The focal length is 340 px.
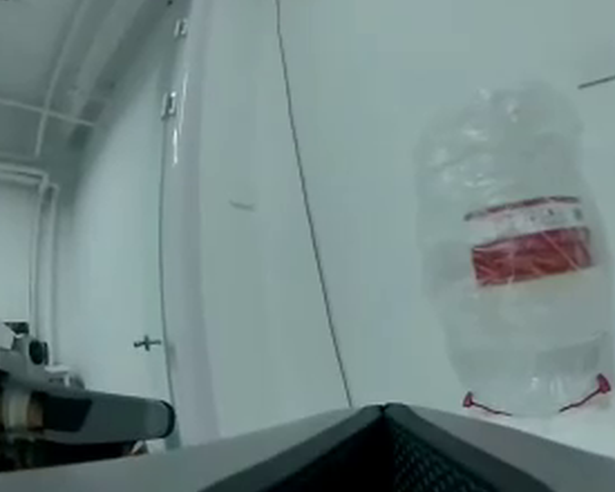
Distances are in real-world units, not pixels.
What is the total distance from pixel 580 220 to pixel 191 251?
0.918m

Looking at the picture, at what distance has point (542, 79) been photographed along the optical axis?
0.544 metres

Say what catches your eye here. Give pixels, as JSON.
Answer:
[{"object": "upturned clear bottle", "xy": [522, 247]}]

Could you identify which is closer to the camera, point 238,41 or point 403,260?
point 403,260

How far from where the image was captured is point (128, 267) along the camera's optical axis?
82.31 inches

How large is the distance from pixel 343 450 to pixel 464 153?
1.383ft

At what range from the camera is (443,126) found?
17.49 inches

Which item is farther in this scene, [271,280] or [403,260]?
[271,280]

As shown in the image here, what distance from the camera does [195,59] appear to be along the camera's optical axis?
108.5cm

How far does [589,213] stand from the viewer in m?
0.354

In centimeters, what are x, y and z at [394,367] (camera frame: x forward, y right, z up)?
(73.7, 19.3, -28.4)

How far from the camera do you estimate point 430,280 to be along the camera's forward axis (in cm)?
47.1

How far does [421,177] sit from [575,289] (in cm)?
27.9

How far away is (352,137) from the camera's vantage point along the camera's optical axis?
0.883 metres

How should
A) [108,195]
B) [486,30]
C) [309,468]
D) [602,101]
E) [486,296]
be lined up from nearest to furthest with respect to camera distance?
[309,468], [486,296], [602,101], [486,30], [108,195]

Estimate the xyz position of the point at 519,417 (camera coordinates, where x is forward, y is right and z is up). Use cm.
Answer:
(38.7, 29.0, -25.0)

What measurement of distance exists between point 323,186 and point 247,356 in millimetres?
541

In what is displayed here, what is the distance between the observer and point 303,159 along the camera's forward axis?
1008 mm
